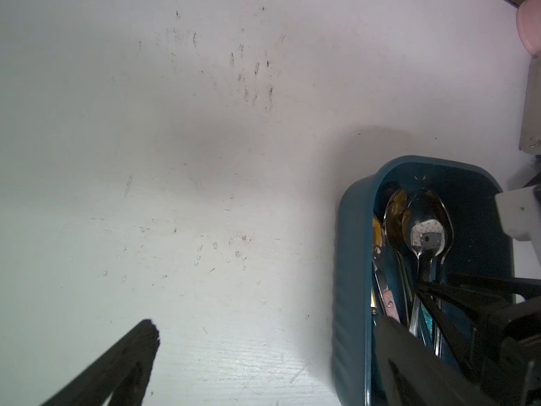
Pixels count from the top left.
depth from camera for point (195, 279)
20.3 centimeters
What's the camera's distance to point (154, 291)?
19.4 centimeters
Can you estimate how far point (195, 279) is from point (536, 93)?
53.1 centimeters
How far off is point (8, 70) from whoever took this picture?
17.6 centimeters
